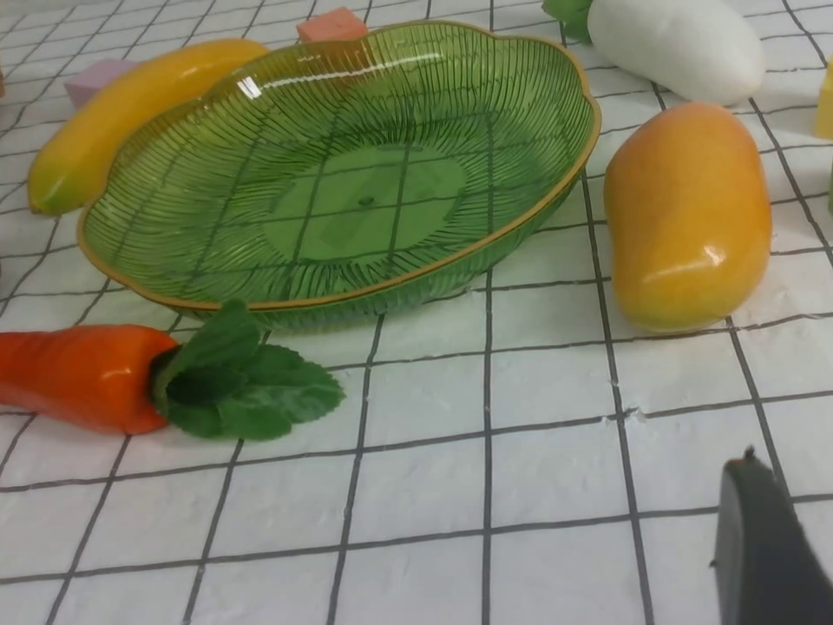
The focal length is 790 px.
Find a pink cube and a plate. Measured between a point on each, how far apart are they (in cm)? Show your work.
Pink cube: at (101, 72), depth ≈ 50.7 cm
Plate: at (318, 196), depth ≈ 42.1 cm
Gap across the image ≈ 18.6 cm
Depth gap = 50.7 - 42.1 = 8.6 cm
Straight-line distance = sqrt(gap across the image^2 + depth gap^2) = sqrt(18.6^2 + 8.6^2) = 20.5 cm
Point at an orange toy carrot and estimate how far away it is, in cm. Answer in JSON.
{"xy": [109, 378], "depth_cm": 28.9}
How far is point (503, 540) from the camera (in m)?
0.253
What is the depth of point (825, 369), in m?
0.284
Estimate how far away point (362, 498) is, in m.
0.273
